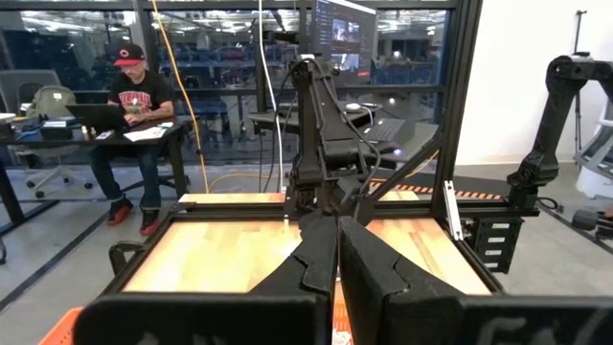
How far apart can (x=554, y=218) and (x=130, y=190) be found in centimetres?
349.9

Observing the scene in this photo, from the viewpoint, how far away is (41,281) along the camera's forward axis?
1.826 metres

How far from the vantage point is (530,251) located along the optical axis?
2061 mm

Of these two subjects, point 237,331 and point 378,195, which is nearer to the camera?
point 237,331

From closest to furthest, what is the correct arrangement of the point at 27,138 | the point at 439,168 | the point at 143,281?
the point at 143,281 < the point at 439,168 < the point at 27,138

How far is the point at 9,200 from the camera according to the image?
233.2 centimetres

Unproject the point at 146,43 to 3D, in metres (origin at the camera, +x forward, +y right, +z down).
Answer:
(3.071, -1.630, -1.322)

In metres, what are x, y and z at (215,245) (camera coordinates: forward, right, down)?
(0.710, -0.214, 0.160)

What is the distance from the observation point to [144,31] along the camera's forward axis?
303.4 cm

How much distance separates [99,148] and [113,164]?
1029mm

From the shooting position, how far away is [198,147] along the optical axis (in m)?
3.260

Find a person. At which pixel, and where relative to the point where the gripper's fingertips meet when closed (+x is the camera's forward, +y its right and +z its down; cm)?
[139,105], offset (195.0, -114.5, -48.7)

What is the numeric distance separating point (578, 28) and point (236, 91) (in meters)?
3.463

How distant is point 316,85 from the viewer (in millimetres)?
569

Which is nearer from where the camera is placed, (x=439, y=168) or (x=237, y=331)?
(x=237, y=331)

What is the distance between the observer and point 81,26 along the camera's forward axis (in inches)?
124.46

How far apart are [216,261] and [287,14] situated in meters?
3.376

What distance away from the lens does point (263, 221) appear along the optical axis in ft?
2.627
